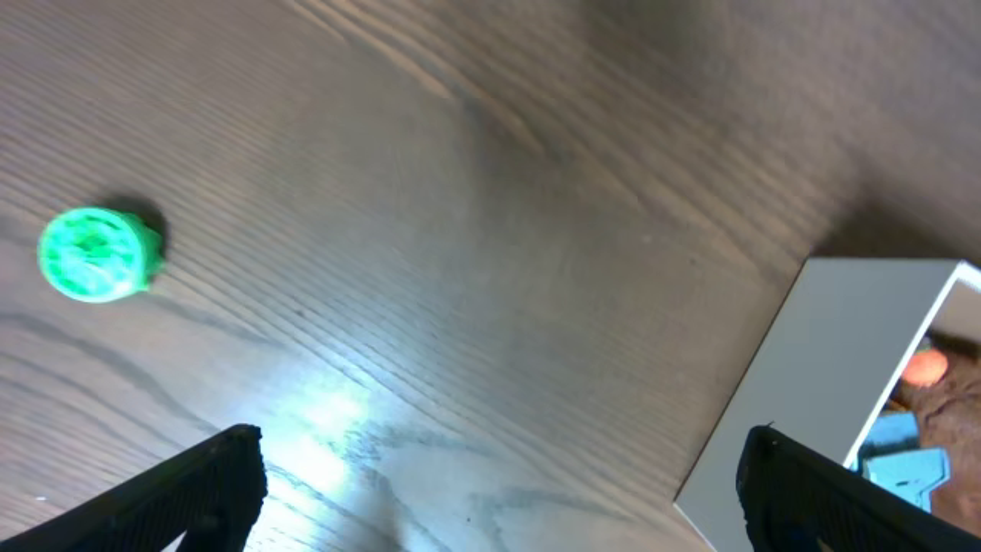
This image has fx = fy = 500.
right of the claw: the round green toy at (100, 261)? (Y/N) N.
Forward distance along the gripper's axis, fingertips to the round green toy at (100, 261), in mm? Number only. 173
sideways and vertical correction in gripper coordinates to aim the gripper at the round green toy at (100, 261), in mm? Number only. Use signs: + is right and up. (-213, -38)
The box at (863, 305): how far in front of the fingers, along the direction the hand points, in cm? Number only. 16.0
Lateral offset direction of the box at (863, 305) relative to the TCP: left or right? right
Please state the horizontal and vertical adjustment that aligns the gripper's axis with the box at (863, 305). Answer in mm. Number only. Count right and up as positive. (198, -58)
